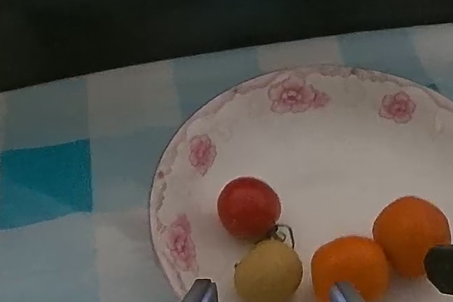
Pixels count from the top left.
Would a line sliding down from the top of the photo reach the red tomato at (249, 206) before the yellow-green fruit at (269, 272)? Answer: yes
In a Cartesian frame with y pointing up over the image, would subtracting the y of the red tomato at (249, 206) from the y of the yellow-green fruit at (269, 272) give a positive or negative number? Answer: negative
